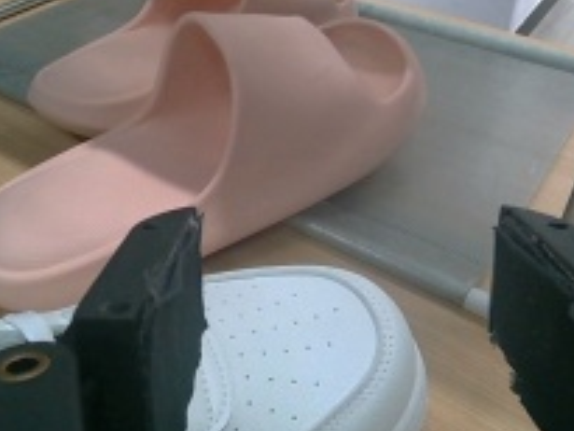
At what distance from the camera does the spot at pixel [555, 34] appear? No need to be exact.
75 inches
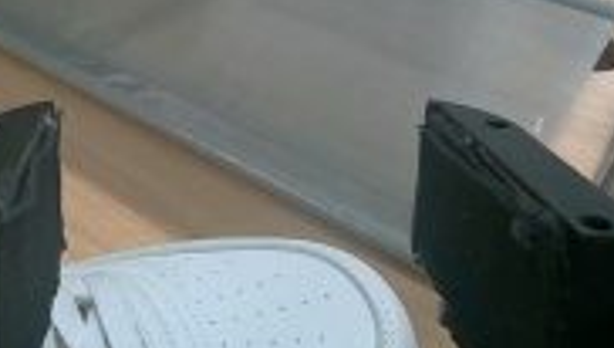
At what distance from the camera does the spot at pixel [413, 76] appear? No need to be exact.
16 inches
